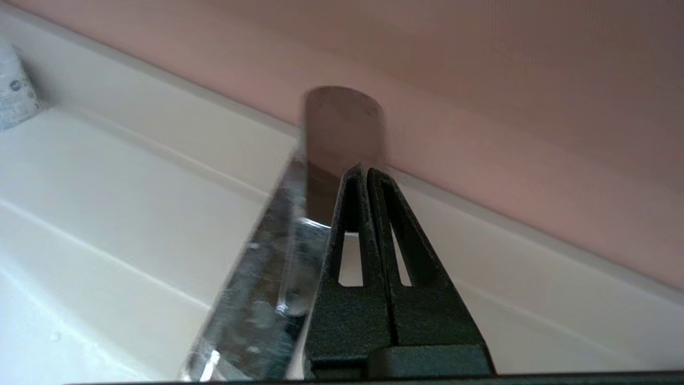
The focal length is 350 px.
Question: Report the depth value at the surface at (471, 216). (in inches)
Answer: 11.0 in

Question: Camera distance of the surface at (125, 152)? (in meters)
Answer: 0.349 m

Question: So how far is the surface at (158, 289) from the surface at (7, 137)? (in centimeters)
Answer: 23.3 cm

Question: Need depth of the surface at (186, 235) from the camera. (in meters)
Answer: 0.307 m

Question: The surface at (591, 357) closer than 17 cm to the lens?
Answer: no

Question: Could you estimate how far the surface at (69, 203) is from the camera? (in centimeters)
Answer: 31.1 cm

